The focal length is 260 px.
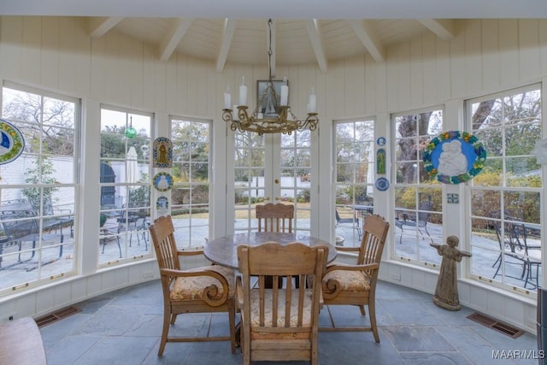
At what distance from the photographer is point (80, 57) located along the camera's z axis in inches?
112

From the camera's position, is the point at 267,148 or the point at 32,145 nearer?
the point at 32,145

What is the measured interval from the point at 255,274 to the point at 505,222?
2.68m

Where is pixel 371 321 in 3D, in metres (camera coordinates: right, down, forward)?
(0.83, 1.18, 2.19)

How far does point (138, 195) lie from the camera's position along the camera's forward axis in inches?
133

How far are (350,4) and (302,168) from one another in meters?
2.50

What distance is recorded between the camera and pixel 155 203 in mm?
3449

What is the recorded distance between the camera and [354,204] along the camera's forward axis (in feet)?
12.2

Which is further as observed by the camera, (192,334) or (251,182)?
(251,182)

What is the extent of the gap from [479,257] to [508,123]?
1.44 metres

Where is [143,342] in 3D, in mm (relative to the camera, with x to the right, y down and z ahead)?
(-1089, 1335, 2164)

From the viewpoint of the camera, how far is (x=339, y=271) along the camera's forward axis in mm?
2408

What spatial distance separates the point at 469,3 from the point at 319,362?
2.53 metres

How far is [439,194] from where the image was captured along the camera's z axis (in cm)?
311

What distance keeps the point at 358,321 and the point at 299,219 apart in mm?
1690

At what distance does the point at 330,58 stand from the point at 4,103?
3699 mm

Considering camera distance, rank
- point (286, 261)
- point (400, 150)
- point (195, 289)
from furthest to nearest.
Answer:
point (400, 150) > point (195, 289) > point (286, 261)

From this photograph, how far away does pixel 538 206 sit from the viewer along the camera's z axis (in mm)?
2367

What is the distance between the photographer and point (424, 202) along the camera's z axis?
127 inches

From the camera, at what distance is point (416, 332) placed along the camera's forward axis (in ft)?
7.59

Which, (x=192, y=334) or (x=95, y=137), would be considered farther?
(x=95, y=137)

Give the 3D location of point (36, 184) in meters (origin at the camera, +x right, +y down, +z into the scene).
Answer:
(-2.38, 0.02, 2.60)

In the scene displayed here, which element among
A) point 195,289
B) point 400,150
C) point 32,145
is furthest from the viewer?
point 400,150
